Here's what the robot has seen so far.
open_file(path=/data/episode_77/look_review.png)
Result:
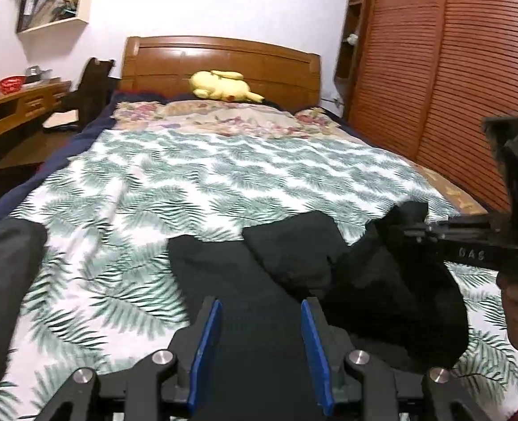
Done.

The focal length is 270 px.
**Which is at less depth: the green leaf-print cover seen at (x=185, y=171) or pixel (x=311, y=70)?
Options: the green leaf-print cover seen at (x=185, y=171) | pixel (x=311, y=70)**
the green leaf-print cover seen at (x=185, y=171)

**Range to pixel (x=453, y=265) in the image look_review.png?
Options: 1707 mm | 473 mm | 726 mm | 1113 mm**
473 mm

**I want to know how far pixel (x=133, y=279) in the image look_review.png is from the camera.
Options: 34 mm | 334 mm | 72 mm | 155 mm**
334 mm

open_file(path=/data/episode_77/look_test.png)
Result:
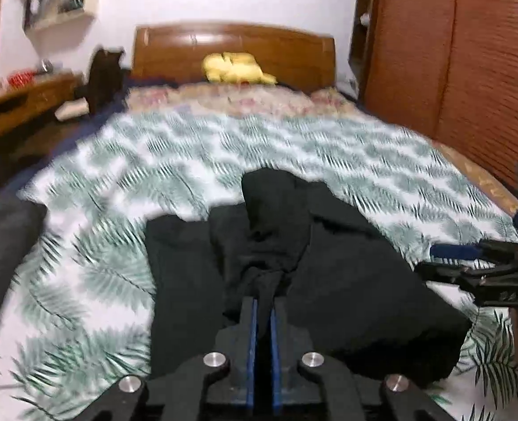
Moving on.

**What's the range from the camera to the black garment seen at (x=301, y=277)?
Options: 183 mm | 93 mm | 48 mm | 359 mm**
183 mm

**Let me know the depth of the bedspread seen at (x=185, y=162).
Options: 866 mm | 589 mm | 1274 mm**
589 mm

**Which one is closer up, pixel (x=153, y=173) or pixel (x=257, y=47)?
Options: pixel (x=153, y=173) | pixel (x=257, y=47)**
pixel (x=153, y=173)

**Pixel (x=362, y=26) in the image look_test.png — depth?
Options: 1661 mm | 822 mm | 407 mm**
1661 mm

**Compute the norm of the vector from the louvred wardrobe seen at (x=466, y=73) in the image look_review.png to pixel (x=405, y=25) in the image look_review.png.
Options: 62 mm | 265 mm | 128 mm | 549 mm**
549 mm

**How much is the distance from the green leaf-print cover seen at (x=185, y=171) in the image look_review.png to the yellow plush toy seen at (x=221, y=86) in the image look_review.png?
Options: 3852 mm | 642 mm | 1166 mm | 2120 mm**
1166 mm

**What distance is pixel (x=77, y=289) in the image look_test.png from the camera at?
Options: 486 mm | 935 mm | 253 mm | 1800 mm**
253 mm

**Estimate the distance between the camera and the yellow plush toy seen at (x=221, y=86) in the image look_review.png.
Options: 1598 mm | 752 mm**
1598 mm

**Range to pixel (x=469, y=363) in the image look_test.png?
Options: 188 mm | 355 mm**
188 mm

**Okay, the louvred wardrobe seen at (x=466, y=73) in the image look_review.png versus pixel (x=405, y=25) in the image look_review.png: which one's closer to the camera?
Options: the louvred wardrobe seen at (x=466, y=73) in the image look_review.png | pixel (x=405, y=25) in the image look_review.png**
the louvred wardrobe seen at (x=466, y=73) in the image look_review.png

